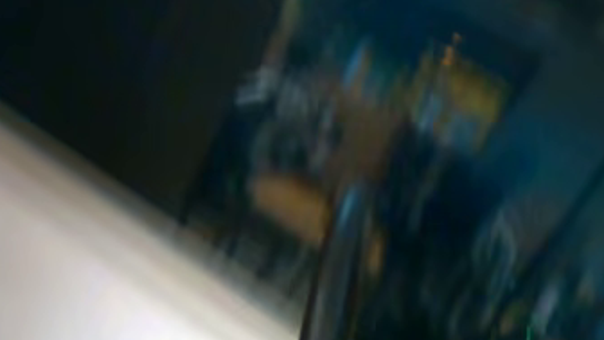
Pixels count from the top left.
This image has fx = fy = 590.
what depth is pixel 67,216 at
58.4 cm
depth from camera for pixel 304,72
127.6 cm
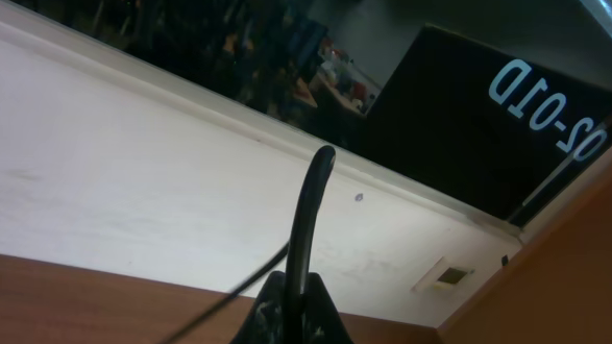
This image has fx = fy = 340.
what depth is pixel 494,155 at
79.4 cm
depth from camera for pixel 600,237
80.1 cm
